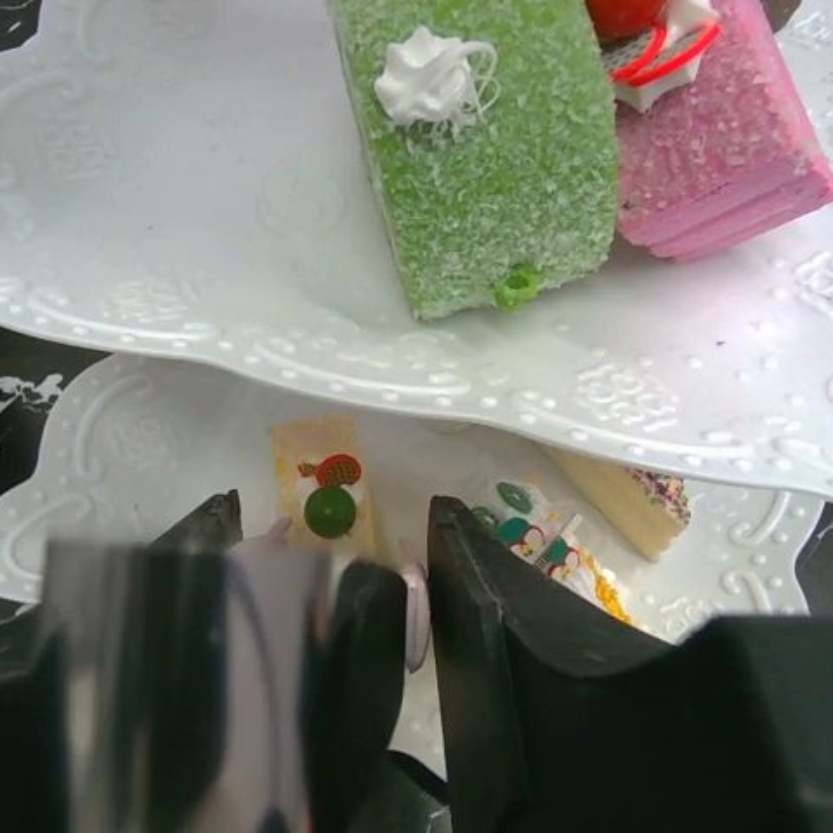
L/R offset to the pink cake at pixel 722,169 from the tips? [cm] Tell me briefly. 5.9 cm to the right, more or less.
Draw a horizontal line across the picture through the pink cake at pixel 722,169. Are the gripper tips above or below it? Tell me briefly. The gripper tips appear below the pink cake at pixel 722,169 in the picture.
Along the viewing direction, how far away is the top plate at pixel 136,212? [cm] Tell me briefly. About 14.4 cm from the camera.
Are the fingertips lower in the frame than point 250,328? Yes.
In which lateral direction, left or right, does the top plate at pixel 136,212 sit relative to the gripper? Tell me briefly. Should be left.
